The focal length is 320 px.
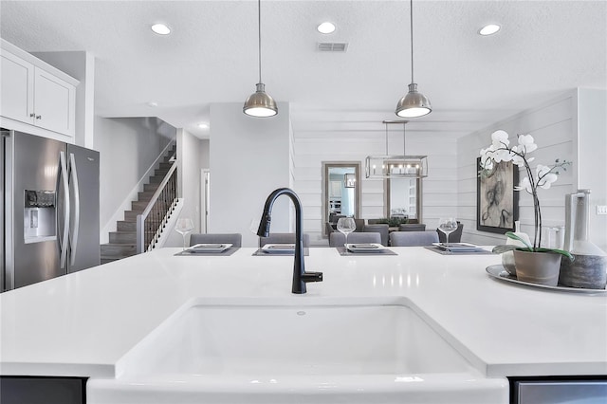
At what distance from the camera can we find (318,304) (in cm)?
95

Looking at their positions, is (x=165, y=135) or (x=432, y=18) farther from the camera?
(x=165, y=135)

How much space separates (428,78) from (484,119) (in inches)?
96.2

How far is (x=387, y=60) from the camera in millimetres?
3076

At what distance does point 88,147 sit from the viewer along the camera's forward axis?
10.2ft

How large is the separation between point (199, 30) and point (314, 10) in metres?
0.94

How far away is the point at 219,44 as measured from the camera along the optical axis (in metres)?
2.76

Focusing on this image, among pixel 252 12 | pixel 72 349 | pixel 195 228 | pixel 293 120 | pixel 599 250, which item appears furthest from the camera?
pixel 195 228

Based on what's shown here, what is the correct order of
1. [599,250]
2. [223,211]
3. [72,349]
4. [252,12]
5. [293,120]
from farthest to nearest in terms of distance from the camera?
[293,120] > [223,211] > [252,12] > [599,250] > [72,349]

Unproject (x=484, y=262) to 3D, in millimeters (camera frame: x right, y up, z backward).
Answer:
(916, -305, -1623)

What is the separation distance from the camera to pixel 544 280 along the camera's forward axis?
106cm

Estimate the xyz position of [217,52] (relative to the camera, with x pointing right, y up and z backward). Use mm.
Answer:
(-782, 1360, -2916)

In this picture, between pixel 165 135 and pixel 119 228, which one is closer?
pixel 119 228

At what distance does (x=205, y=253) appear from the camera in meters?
1.95

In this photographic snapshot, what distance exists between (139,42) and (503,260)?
3083 millimetres

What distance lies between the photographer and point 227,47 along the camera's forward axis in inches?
111

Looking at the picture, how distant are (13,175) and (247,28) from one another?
1.94 meters

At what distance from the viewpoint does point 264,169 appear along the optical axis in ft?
14.5

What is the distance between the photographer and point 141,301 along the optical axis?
93 centimetres

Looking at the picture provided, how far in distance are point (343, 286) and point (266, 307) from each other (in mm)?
287

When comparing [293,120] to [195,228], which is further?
[195,228]

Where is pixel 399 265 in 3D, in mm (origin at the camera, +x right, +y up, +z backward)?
(466, -305, -1549)

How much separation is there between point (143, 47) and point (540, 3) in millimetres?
3121
